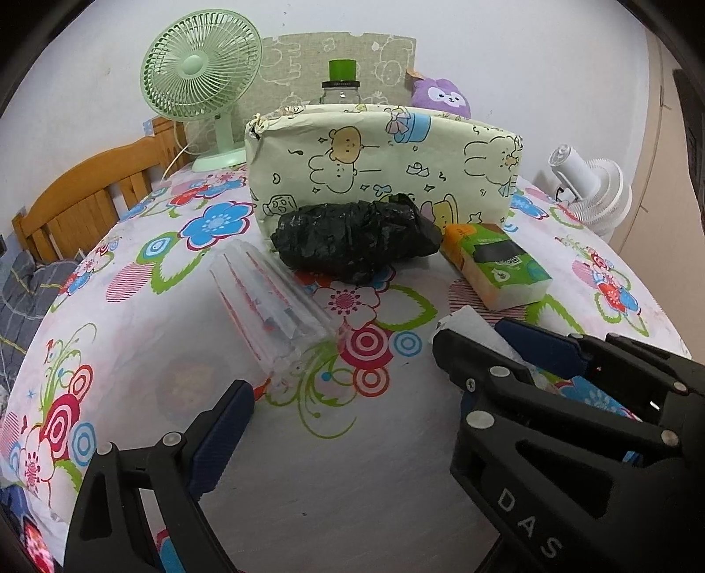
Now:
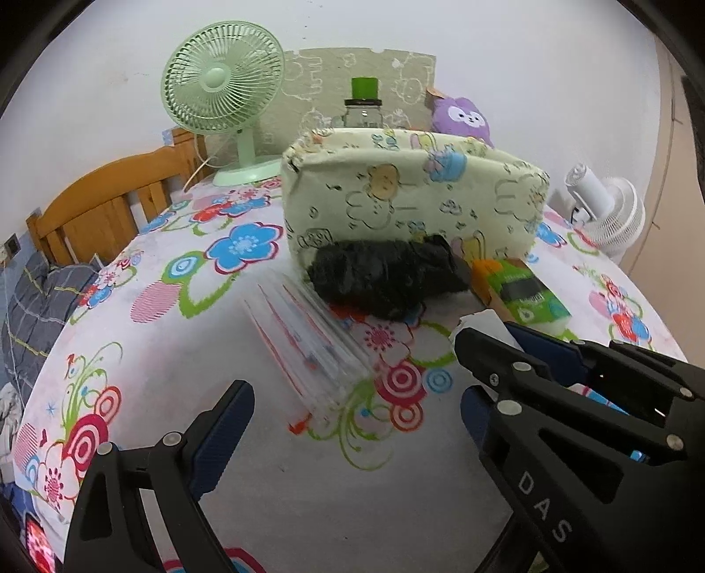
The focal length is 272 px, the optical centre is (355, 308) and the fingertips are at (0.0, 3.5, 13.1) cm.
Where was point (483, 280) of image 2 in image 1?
[455, 244]
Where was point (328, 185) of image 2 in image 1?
[289, 150]
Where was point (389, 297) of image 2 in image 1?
[353, 259]
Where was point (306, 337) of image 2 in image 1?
[266, 302]
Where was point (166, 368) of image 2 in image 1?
[135, 343]
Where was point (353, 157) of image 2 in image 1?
[313, 121]
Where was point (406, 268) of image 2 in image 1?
[369, 228]
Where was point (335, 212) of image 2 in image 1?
[298, 177]
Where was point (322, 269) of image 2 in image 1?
[285, 235]
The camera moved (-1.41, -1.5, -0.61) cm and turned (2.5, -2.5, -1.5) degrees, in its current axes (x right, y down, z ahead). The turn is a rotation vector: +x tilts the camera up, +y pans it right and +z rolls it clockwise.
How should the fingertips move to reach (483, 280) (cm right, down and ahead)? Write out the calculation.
Match in image 1: (455, 244)
Lens distortion: too large to triangulate
Depth ≈ 18.0 cm
Right of the camera ≈ 9.3 cm
Down from the camera ≈ -2.0 cm
Offset = (right, down, depth) − fingertips = (9.3, -2.0, 18.0) − (0.0, 3.5, 13.1) = (9.3, -5.5, 4.9) cm
Is that point where the fingertips would close? no
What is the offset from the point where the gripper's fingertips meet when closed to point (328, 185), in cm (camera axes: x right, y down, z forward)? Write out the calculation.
Match in image 1: (289, 150)
Lens distortion: too large to triangulate
Depth ≈ 15.0 cm
Right of the camera ≈ -1.6 cm
Down from the camera ≈ -7.4 cm
Offset = (right, down, depth) − fingertips = (-1.6, -7.4, 15.0) − (0.0, 3.5, 13.1) = (-1.6, -10.9, 1.9) cm
Is that point where the fingertips would close? no
